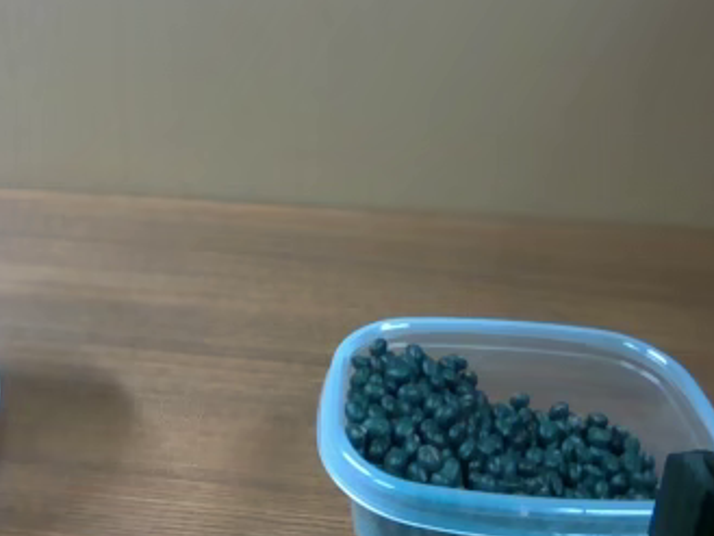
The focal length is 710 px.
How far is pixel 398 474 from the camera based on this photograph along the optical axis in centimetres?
26.3

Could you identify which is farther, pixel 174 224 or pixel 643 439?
pixel 174 224

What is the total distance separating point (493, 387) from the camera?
1.124 feet

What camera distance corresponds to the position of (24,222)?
57.3 cm

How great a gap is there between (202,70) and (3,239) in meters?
0.211

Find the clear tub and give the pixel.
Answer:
[519, 530]

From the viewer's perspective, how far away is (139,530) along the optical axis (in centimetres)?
31.6

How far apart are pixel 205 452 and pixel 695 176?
0.479 metres

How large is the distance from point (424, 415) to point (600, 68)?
0.393 metres

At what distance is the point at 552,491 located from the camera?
28.5 centimetres

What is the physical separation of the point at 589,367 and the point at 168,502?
207 millimetres

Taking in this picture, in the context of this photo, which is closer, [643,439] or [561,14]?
[643,439]

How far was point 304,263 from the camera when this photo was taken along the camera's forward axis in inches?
21.18

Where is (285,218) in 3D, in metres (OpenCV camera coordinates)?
(-0.063, -0.044, 0.607)

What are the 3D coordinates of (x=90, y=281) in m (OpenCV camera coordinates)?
(-0.191, 0.009, 0.499)

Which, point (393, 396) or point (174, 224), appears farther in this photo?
point (174, 224)

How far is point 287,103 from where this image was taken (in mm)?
592

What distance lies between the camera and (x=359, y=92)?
0.585 metres
